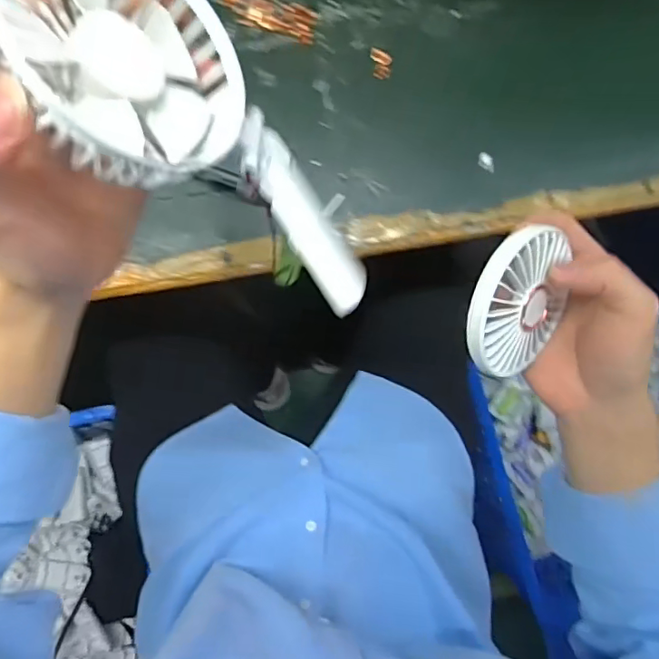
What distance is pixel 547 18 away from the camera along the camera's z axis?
49.9cm

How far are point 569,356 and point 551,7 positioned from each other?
0.36m

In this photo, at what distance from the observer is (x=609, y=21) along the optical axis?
484 millimetres

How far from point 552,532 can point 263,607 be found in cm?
22.9

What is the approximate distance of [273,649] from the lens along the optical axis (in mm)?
335

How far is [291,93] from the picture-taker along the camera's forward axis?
460mm

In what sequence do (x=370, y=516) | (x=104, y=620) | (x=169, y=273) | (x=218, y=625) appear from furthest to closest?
(x=104, y=620), (x=370, y=516), (x=169, y=273), (x=218, y=625)

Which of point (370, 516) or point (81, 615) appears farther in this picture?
point (81, 615)

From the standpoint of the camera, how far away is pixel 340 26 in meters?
0.46

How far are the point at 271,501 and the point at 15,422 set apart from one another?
0.30m

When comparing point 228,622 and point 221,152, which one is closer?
point 221,152

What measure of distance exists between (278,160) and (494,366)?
0.517ft

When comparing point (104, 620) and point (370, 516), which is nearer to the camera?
point (370, 516)

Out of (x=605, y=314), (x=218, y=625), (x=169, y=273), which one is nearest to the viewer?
(x=605, y=314)

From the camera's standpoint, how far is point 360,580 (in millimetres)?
450

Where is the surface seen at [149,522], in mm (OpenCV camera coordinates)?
(-183, 197, 544)

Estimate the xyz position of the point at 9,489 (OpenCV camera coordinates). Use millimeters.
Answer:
(-171, 86, 287)

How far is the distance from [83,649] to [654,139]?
1038mm

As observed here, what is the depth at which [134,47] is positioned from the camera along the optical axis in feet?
0.65

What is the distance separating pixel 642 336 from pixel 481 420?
51.3 cm

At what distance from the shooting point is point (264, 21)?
45.8 cm

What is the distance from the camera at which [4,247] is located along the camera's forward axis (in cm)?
20.1

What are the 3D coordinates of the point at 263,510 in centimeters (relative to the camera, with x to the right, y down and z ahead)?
(-6.4, 17.8, 52.0)
